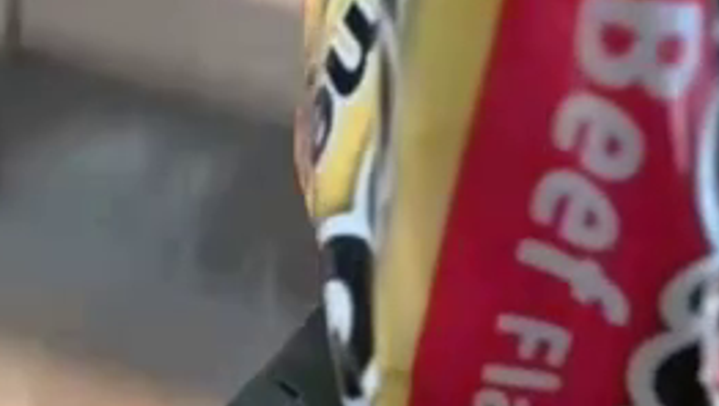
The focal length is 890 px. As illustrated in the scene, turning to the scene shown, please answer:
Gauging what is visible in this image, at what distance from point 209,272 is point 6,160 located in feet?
0.278

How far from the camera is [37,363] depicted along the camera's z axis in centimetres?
27.3

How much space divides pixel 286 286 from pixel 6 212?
3.87 inches

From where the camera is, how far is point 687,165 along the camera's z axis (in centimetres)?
5.2

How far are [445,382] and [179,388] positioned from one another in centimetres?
22.5

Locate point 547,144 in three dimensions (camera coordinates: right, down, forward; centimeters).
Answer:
(1.1, -0.4, 5.3)

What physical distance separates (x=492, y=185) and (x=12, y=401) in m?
0.245

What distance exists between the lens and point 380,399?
64 millimetres

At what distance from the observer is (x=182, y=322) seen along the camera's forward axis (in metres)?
0.285

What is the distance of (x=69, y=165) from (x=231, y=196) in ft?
0.192

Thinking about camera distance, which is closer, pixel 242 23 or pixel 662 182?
pixel 662 182

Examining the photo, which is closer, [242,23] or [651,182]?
[651,182]

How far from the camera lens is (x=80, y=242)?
298 millimetres

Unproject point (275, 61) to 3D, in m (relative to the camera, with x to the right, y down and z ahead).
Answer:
(-0.032, -0.054, 0.341)

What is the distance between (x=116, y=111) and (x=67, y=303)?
82 mm

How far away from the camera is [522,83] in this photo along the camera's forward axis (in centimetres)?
5.2

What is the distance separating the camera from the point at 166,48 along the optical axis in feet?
1.108

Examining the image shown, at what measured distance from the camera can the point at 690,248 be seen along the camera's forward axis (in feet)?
0.175

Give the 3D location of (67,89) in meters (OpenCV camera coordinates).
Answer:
(-0.111, -0.043, 0.336)

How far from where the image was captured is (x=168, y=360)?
277 mm
